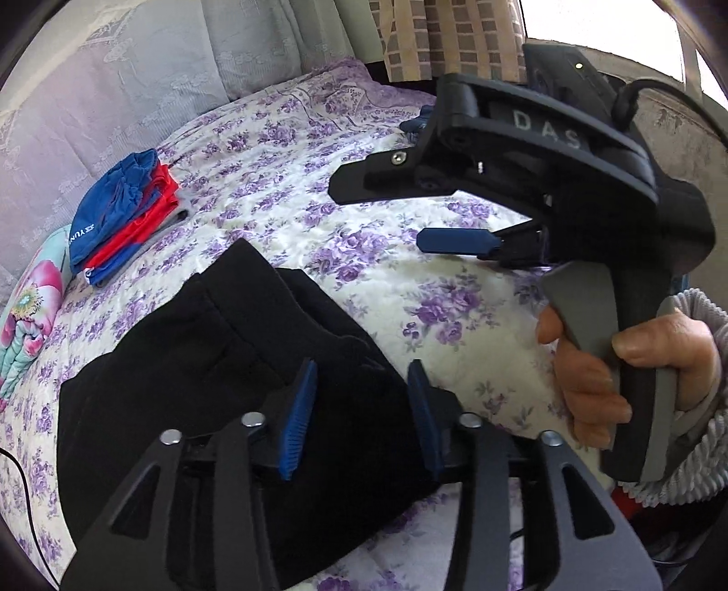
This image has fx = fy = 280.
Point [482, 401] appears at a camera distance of 12.3 centimeters.
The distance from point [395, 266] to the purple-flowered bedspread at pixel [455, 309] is 5.9 centimeters.
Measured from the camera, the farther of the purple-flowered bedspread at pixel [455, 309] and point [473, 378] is the purple-flowered bedspread at pixel [455, 309].
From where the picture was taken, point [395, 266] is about 20.4 centimeters away.
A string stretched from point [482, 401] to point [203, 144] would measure 74.7 centimeters.
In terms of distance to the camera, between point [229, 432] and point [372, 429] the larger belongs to point [372, 429].
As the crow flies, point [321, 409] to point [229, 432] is 5.5 centimeters.
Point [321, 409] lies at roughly 11.8 centimeters from the camera.
